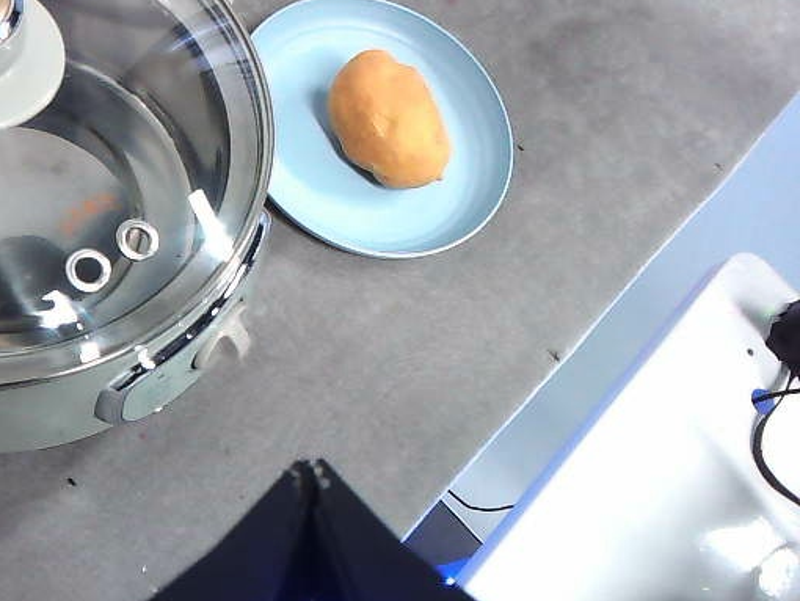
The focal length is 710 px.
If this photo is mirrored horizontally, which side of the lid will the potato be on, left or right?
Left.
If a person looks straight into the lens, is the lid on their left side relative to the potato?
No.
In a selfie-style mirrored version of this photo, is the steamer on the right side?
Yes.
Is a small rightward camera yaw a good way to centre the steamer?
No.
